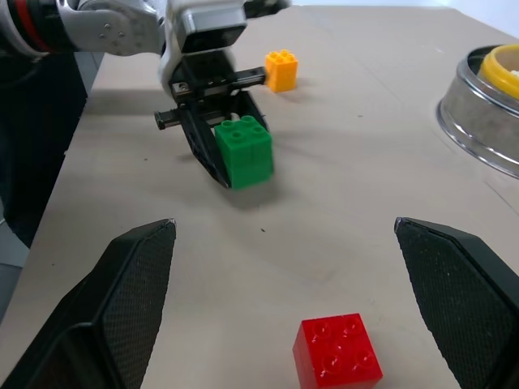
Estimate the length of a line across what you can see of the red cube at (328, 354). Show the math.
True size ≈ 4.0 cm
Endpoints: (294, 359), (374, 349)
Size in pixels = √((374 - 294)² + (359 - 349)²) = 81 px
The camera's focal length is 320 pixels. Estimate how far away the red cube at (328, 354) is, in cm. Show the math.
Distance from the camera = focal length × true size / size in pixels = 320 × 4.0 / 81 = 15.8 cm
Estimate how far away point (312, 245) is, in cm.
23.1
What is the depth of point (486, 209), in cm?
27.0
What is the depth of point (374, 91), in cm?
41.5
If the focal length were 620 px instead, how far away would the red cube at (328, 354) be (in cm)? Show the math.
Distance from the camera = focal length × true size / size in pixels = 620 × 4.0 / 81 = 30.6 cm
